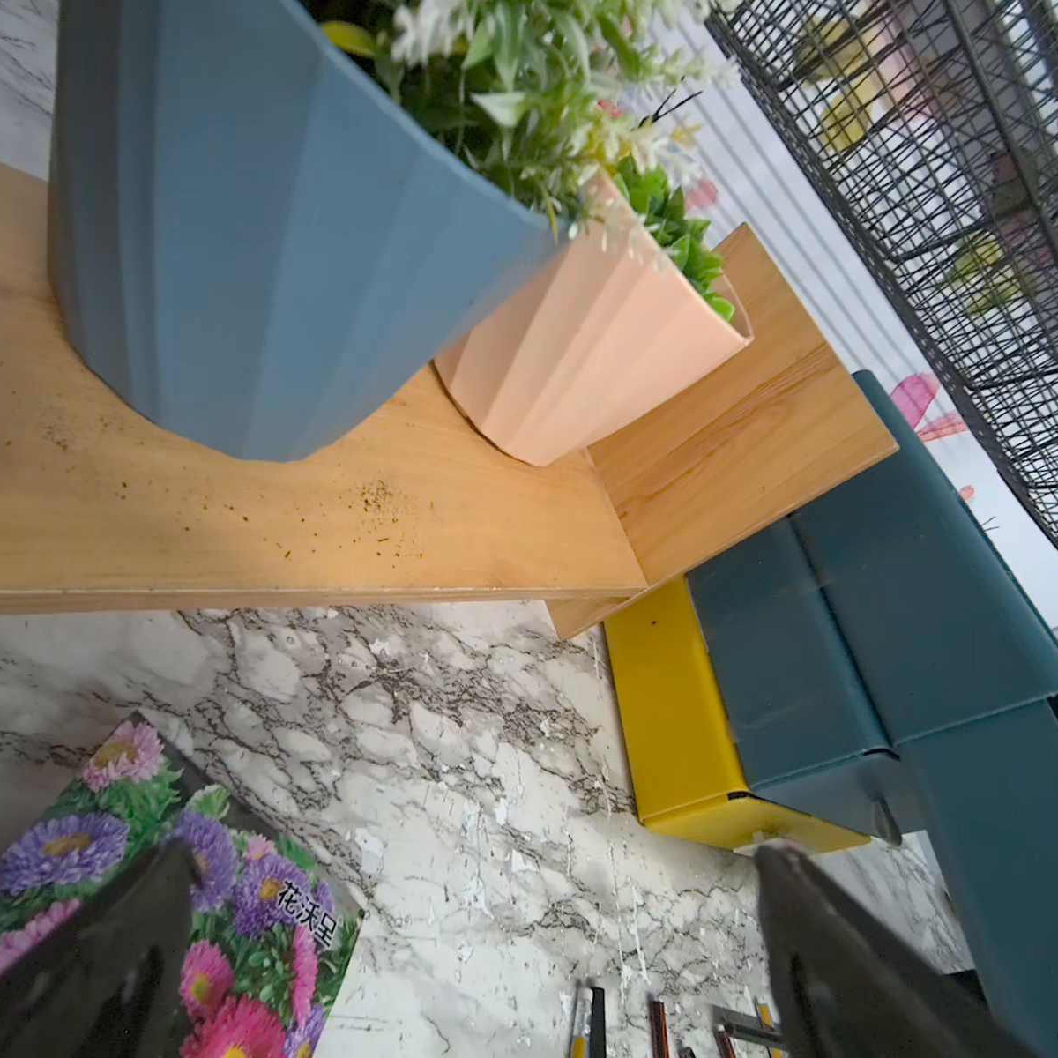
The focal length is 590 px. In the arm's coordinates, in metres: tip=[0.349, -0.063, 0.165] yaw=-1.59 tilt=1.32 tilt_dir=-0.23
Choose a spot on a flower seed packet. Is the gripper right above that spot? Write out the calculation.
Flower seed packet: pixel (277, 920)
Going straight down, the gripper lands at: (140, 1007)
Offset right in the image ≈ 0.031 m
Offset up in the image ≈ 0.024 m
Image right, in the arm's axes = (cos(yaw), sin(yaw)) = (cos(-1.59), sin(-1.59)) = (-0.019, -1.000)
Image up, in the arm's axes = (-sin(yaw), cos(yaw)) = (1.000, -0.019)
Move = offset right × image right + offset up × image up = 0.031 × (-0.019, -1.000) + 0.024 × (1.000, -0.019) = (0.023, -0.031) m
New position = tip + move = (0.349, -0.063) + (0.023, -0.031) = (0.372, -0.094) m
Length of the move = √(0.023² + (-0.031)²) = 0.039 m
Lined up (within 0.02 m)? 0.039 ≥ 0.02, so no
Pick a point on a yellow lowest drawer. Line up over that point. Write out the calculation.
Yellow lowest drawer: pixel (694, 795)
Going straight down, the gripper lands at: (140, 1007)
Offset right in the image ≈ 0.254 m
Offset up in the image ≈ 0.112 m
Image right, in the arm's axes = (cos(yaw), sin(yaw)) = (cos(-1.59), sin(-1.59)) = (-0.019, -1.000)
Image up, in the arm's axes = (-sin(yaw), cos(yaw)) = (1.000, -0.019)
Move = offset right × image right + offset up × image up = 0.254 × (-0.019, -1.000) + 0.112 × (1.000, -0.019) = (0.107, -0.256) m
New position = tip + move = (0.349, -0.063) + (0.107, -0.256) = (0.456, -0.319) m
Length of the move = √(0.107² + (-0.256)²) = 0.277 m
Already lined up (within 0.02 m)? 0.277 ≥ 0.02, so no
